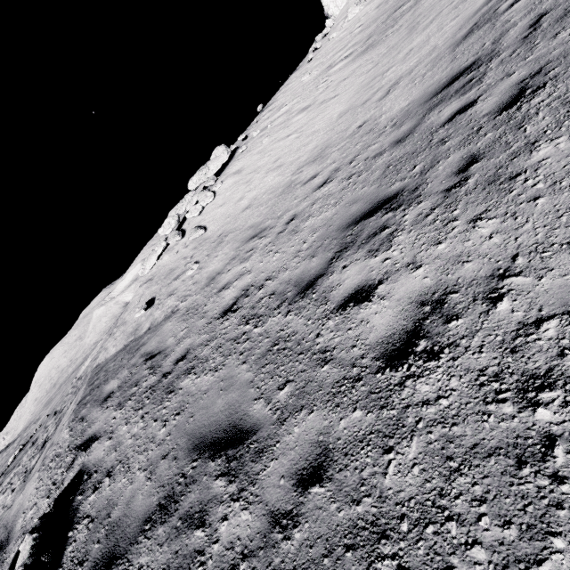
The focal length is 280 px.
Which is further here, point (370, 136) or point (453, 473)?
point (370, 136)

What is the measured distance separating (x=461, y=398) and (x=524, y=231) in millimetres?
1679

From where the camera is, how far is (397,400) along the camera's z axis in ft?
7.88

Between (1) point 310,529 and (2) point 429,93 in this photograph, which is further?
(2) point 429,93

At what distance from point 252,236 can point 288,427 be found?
618 centimetres

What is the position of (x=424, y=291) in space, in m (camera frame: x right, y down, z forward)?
(1.45, 0.07, 2.96)

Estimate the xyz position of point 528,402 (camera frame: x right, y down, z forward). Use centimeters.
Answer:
(156, 75, 183)

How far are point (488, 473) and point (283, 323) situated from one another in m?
3.05

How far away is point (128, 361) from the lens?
7.55 meters

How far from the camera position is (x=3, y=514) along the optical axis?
13047mm

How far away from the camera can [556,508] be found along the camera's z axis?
145 cm

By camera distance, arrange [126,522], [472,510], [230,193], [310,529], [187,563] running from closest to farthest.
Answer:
[472,510], [310,529], [187,563], [126,522], [230,193]

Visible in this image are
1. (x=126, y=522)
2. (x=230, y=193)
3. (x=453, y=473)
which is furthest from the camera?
(x=230, y=193)

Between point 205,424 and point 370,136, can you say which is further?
point 370,136

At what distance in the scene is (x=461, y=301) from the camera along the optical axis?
260cm

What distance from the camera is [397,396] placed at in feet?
7.96

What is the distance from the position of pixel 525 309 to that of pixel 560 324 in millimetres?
237

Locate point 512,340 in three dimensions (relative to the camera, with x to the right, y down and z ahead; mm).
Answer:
(1687, 413, 2113)

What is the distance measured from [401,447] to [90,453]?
224 inches

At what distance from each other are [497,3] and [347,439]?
1087cm

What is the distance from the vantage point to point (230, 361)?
4.72 m

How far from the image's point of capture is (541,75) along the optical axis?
4000 mm

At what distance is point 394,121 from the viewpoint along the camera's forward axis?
23.8 feet
